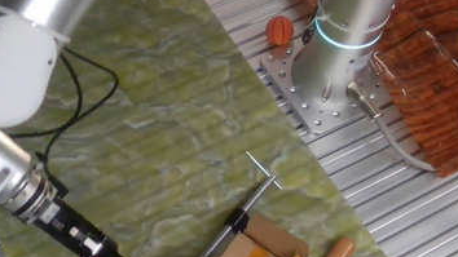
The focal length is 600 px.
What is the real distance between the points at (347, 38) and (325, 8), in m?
0.065
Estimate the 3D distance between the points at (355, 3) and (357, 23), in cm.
4.6
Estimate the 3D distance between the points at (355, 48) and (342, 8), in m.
0.094
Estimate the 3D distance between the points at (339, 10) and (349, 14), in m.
0.019
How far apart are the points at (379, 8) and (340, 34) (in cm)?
8.3
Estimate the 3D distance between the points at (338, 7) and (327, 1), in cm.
2.7
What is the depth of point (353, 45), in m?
1.073
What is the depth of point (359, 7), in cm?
99.1
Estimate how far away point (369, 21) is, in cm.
101.9
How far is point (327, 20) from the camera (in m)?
1.055
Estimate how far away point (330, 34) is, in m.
1.071
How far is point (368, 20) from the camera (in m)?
1.016
